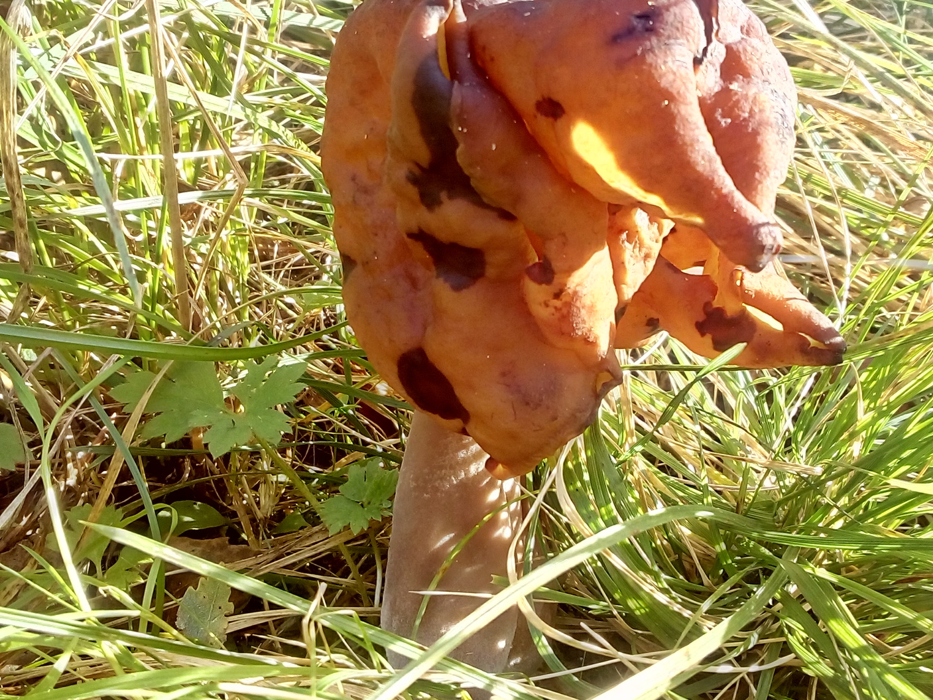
The physical width of the green leaf at (x=176, y=399) comes out to 2 cm.
The overall length of the small plant seedling at (x=209, y=403) works out to 3 cm.
